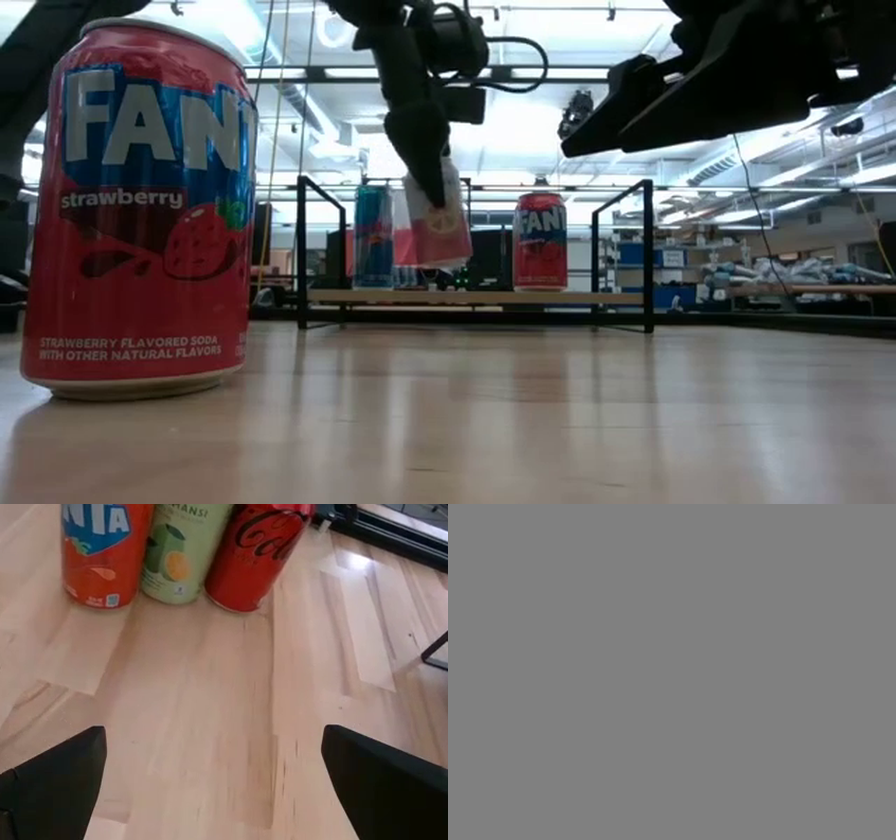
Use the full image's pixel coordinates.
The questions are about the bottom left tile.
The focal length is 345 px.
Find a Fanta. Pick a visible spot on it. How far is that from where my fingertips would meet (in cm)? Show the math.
Where the fingertips would meet: at (219, 738), depth ≈ 10.9 cm
Fanta: at (106, 543), depth ≈ 24.2 cm
Ahead = object depth - fingertip depth = 24.2 - 10.9 = 13.3 cm
Right of the fingertips ≈ -6.7 cm
Down from the fingertips ≈ -11.5 cm
Straight-line distance = √(ahead² + right² + down²) = √(13.3² + (-6.7)² + (-11.5)²) = 18.8 cm
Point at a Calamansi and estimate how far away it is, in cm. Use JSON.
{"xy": [186, 539], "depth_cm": 26.9}
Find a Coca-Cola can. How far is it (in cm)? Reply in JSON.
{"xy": [257, 543], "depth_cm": 28.2}
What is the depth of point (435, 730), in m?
0.33
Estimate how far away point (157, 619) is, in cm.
31.1
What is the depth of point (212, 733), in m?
0.26
